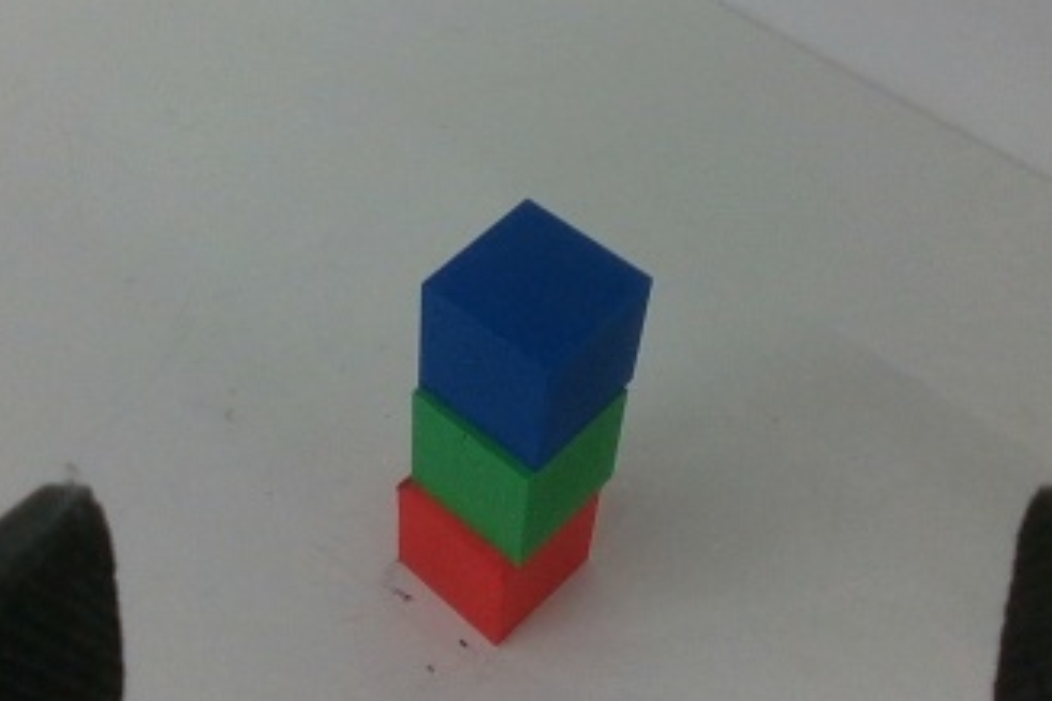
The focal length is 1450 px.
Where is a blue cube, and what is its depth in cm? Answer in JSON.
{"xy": [535, 303], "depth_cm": 42.3}
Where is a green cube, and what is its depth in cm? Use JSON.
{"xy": [516, 503], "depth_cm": 45.4}
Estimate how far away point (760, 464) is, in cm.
57.0
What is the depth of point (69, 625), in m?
0.105
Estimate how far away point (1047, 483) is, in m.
0.577
